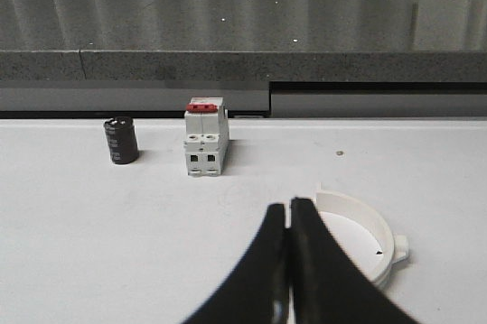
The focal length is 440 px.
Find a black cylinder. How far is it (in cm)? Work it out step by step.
Pixel: (120, 139)
Opposite edges: (116, 116), (126, 163)
Size in pixels = √((126 − 116)² + (163 − 116)²) = 48 px
Physical size ≈ 5.3 cm
Distance = focal length × physical size ÷ size in pixels = 440 × 5.3 ÷ 48 = 48.6 cm
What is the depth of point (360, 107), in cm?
58.8
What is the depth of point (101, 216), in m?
0.41
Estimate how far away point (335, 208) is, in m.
0.41
